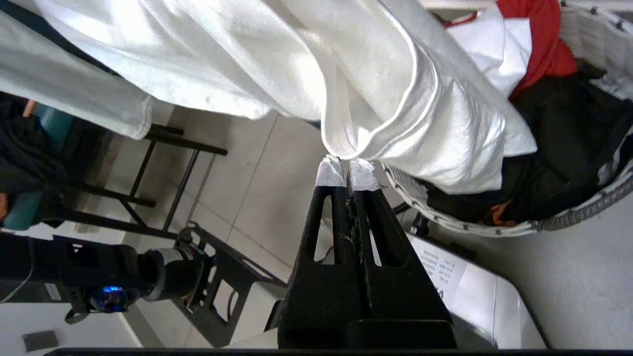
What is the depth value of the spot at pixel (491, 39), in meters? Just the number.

0.433

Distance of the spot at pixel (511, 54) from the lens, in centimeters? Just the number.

41.7

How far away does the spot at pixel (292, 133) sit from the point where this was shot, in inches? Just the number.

46.5

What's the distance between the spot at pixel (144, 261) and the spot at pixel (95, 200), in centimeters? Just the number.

122.7

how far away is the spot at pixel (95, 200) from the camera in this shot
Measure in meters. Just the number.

1.482

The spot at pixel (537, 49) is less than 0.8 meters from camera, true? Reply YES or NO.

YES.

